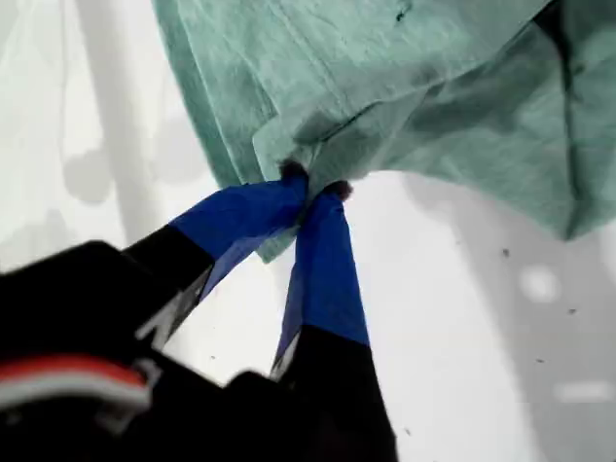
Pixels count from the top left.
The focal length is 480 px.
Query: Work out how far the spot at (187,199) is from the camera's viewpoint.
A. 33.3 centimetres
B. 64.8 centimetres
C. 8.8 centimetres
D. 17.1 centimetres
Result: A
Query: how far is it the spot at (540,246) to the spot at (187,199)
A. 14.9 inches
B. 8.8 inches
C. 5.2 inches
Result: B
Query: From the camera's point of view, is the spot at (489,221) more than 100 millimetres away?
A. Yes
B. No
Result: A
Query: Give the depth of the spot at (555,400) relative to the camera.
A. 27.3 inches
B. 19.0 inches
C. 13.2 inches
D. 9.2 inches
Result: D
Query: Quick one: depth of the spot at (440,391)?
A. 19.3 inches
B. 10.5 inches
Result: B
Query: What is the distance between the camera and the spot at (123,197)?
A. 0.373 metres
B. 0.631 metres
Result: A
